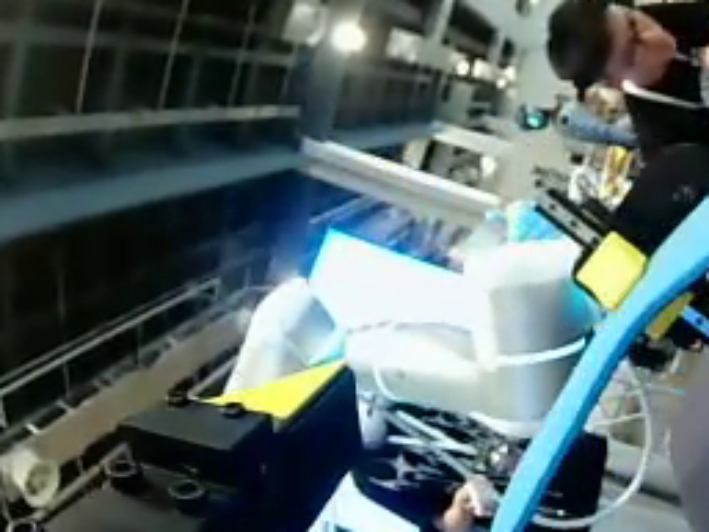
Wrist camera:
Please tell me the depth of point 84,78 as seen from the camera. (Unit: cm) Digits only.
455.8
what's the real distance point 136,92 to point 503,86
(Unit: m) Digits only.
4.608
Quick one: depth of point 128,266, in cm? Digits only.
567.8
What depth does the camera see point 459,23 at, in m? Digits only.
7.293
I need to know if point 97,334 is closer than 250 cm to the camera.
No
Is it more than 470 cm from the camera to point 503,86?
Yes
